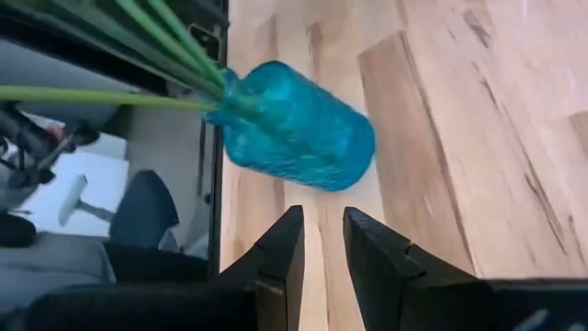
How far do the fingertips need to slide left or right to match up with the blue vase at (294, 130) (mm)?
Around 14 millimeters to the left.
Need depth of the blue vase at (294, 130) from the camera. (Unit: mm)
The blue vase at (294, 130) sits about 162 millimeters away.
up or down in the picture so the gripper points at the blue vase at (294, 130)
It's up.
